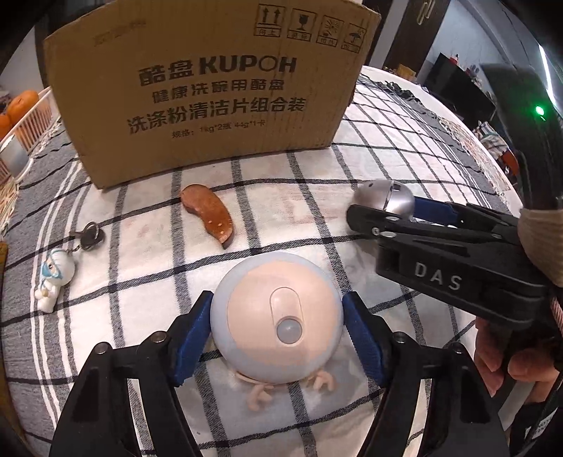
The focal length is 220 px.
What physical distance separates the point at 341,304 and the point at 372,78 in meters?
0.626

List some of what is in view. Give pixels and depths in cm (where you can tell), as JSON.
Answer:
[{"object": "cardboard box", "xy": [211, 91], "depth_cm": 11.3}, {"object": "key", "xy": [90, 237]}, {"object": "white figurine", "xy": [55, 278]}, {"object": "silver case", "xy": [385, 200], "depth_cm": 13.8}]

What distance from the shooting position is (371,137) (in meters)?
0.241

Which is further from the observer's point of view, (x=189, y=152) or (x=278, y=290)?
(x=189, y=152)

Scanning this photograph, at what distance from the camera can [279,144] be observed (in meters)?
0.179

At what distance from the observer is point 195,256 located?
5.26 inches

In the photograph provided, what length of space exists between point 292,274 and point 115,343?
0.120 metres

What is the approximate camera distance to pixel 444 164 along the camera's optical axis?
262 mm

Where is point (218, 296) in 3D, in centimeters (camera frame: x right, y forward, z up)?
(-3.0, 10.1, -2.8)

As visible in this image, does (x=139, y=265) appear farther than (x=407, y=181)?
No

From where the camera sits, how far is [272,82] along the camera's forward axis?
4.74 inches

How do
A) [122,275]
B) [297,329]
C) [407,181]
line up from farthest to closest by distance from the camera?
[407,181]
[122,275]
[297,329]

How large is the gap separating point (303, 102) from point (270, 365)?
0.578 ft

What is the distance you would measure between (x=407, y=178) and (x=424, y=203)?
83 mm

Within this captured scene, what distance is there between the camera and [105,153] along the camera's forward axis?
0.370 feet

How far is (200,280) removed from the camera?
4.98 inches

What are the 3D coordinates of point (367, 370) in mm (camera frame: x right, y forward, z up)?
(37, 73, -55)

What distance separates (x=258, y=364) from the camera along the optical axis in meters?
0.089
